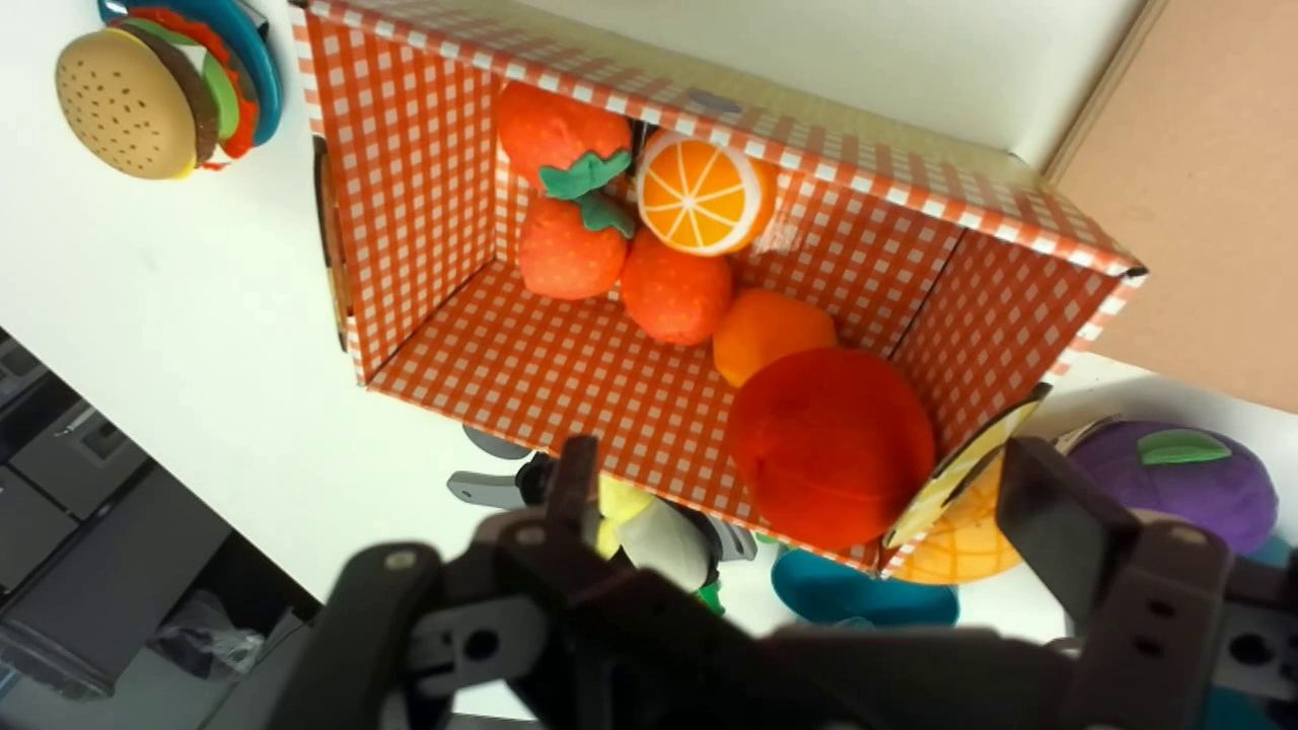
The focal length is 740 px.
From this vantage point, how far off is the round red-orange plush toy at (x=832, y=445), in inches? 10.6 inches.
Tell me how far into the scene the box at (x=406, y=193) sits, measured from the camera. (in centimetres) 31.4 centimetres.
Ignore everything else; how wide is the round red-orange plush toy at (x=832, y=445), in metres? 0.074 metres.
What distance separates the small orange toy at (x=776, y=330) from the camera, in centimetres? 33.2 centimetres.
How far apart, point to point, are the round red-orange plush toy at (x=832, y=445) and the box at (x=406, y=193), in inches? 7.9 inches.
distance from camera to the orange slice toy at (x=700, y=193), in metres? 0.292 metres.
